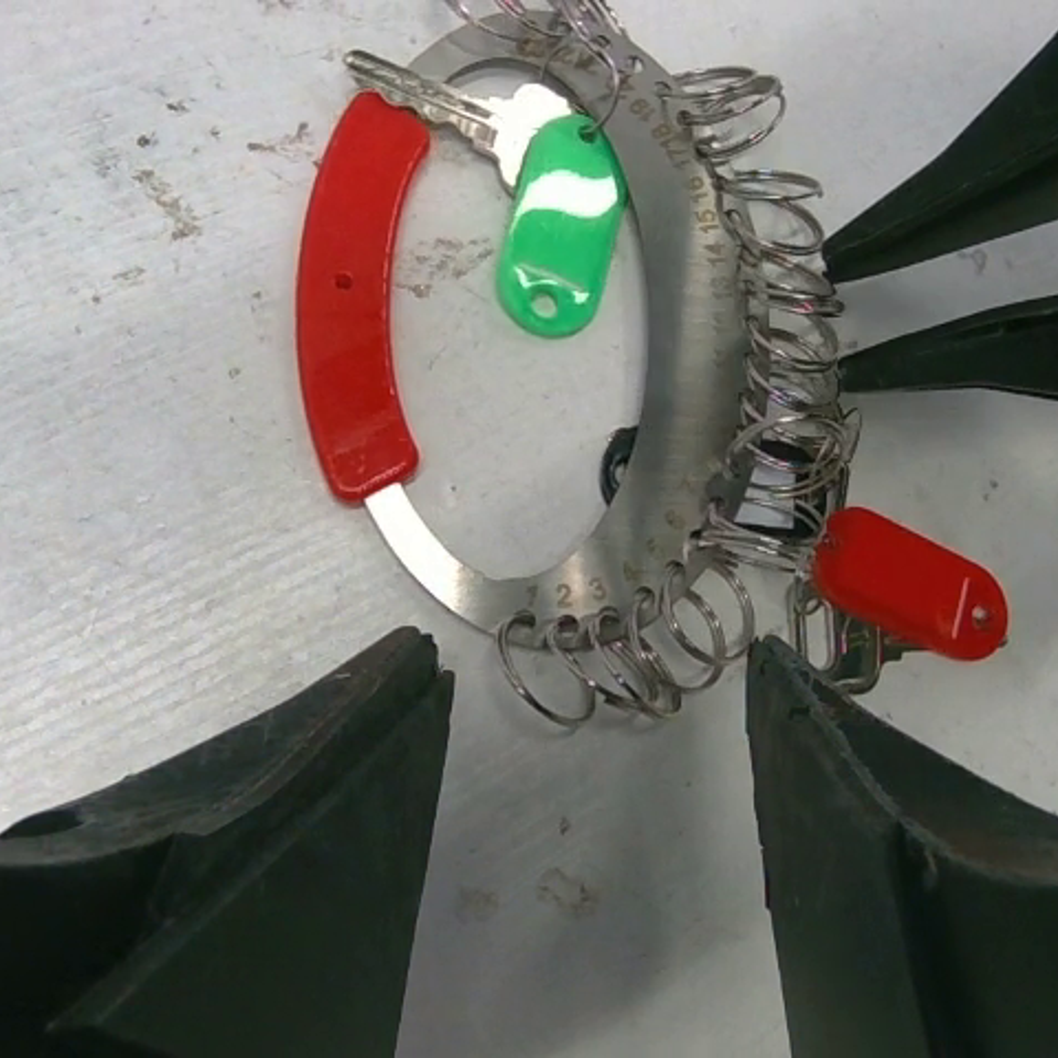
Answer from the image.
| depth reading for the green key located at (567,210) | 20 cm |
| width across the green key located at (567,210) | 2 cm |
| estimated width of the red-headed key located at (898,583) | 2 cm |
